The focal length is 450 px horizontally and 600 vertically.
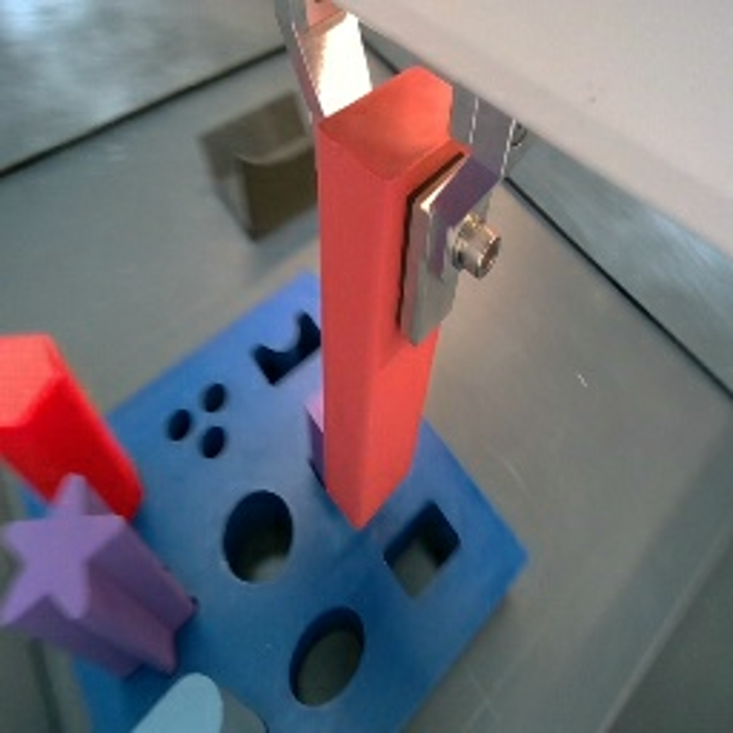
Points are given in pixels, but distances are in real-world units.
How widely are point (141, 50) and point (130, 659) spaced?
519 mm

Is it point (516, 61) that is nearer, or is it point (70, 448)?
point (516, 61)

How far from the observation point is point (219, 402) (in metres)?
0.327

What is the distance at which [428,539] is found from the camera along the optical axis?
31.4 cm

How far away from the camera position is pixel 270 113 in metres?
0.497

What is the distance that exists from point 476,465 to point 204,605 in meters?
0.208

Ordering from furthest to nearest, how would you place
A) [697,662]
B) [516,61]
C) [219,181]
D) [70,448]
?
[219,181]
[697,662]
[70,448]
[516,61]

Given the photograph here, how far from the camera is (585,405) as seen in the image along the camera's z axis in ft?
1.227

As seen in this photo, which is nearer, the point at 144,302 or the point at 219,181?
the point at 144,302

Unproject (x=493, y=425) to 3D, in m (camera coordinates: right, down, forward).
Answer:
(0.111, 0.034, 0.364)

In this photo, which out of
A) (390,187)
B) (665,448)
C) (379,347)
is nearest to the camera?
(390,187)

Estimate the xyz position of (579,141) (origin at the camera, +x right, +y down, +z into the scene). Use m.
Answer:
(0.036, -0.028, 0.072)

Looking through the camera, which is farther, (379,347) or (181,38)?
(181,38)

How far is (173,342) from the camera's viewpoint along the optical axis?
0.393 meters

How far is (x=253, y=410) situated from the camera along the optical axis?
30.7 cm

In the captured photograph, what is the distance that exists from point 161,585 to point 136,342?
229 millimetres

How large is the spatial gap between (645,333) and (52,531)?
456 millimetres

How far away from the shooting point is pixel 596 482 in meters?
0.343

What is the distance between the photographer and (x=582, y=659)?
11.33 inches

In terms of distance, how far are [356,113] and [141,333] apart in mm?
336

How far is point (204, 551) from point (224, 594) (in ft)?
0.078

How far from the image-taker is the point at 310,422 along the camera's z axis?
0.256 m

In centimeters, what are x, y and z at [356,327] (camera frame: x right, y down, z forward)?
(0.0, -1.0, 14.6)
